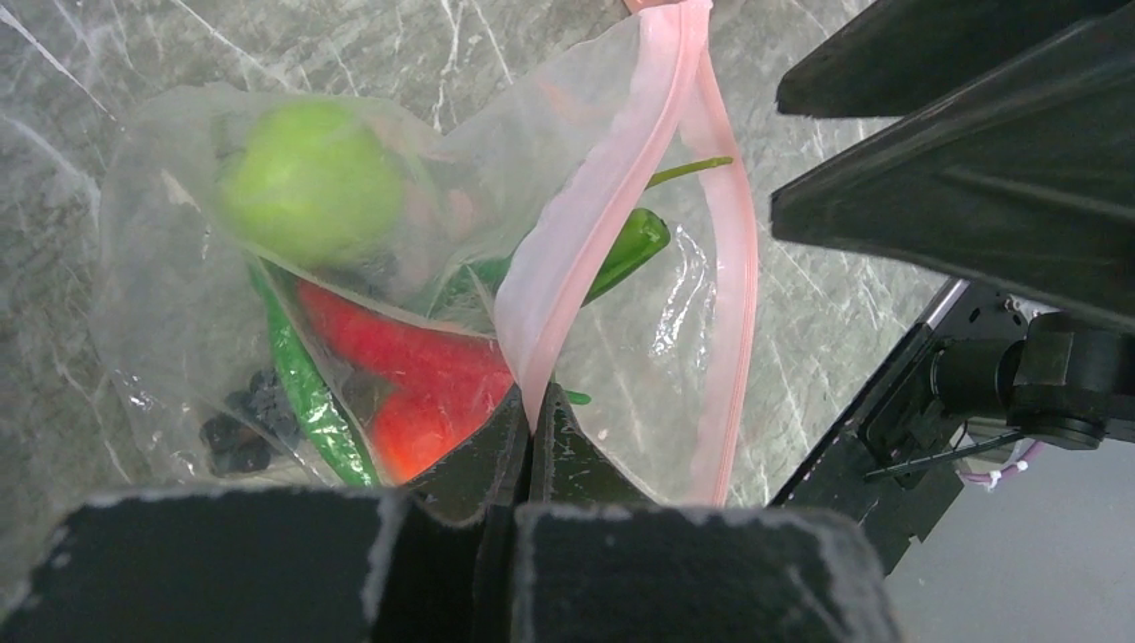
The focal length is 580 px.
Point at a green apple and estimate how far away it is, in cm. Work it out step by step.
Pixel: (313, 180)
Edge pixels: (246, 142), (386, 232)
Span in pixels = √((386 − 246)² + (232 − 142)²) = 166 px
True span ≈ 9.0 cm
Depth = focal length × true span / span in pixels = 580 × 9.0 / 166 = 31.4 cm
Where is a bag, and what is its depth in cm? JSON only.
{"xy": [356, 264], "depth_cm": 33.1}
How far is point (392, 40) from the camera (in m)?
0.365
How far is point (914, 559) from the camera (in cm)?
47.0
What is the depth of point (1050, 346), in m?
0.381
